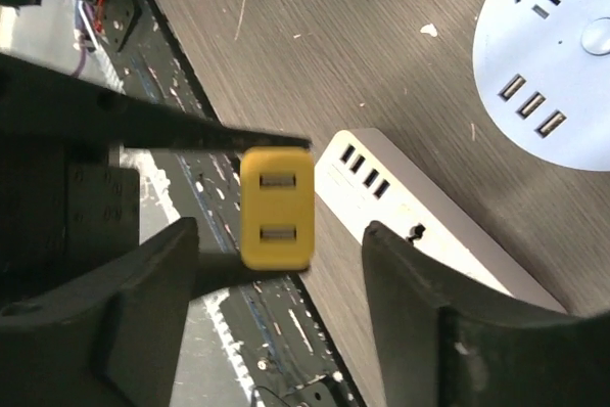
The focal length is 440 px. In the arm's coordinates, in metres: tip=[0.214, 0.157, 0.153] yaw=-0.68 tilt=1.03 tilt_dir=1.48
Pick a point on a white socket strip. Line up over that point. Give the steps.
White socket strip: at (373, 187)
Spot straight below the gripper: (283, 227)
Error right in the picture ≈ -0.034 m, ignoring height (the point only appears right of the landing spot because of the viewpoint)
Error up in the picture ≈ 0.002 m
Picture right, in the arm's axes = (cos(yaw), sin(yaw)) = (cos(-0.68), sin(-0.68)) = (0.778, -0.629)
Picture up, in the arm's axes = (-sin(yaw), cos(yaw)) = (0.629, 0.778)
Move = error right × picture right + error up × picture up = -0.034 × (0.778, -0.629) + 0.002 × (0.629, 0.778) = (-0.025, 0.023) m
Target = tip + move = (0.214, 0.157) + (-0.025, 0.023) = (0.189, 0.180) m
Distance to move = √((-0.025)² + 0.023²) = 0.034 m
Lined up before the move (within 0.02 m)? 0.034 ≥ 0.02, so no
